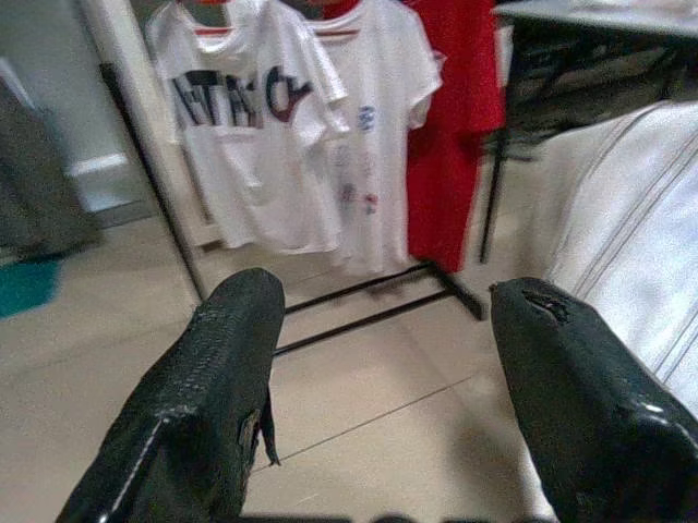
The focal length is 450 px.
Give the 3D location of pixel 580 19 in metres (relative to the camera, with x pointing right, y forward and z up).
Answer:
(0.408, 0.789, 0.431)

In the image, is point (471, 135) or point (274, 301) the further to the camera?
point (471, 135)

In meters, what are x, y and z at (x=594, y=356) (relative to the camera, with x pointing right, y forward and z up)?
(0.036, 0.066, -0.014)

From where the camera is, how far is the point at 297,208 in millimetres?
896

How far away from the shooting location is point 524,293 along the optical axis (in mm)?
86

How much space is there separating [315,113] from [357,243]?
1.180ft

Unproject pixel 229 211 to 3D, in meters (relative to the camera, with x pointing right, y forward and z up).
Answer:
(-0.263, 0.956, 0.105)

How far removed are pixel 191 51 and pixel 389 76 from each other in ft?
1.17

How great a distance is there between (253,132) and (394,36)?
304mm

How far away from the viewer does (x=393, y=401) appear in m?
0.97

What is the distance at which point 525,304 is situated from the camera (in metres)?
0.08

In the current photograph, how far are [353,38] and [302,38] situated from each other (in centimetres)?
13.8

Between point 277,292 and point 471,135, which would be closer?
point 277,292

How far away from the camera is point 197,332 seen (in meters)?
0.07

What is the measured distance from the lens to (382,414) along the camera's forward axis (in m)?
0.95

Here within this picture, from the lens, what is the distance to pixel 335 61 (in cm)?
82.2

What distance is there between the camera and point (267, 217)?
3.066 feet

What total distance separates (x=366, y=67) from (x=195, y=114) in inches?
13.29

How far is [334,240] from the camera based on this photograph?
91.9cm

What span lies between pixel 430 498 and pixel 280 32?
0.84m

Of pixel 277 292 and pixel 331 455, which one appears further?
pixel 331 455
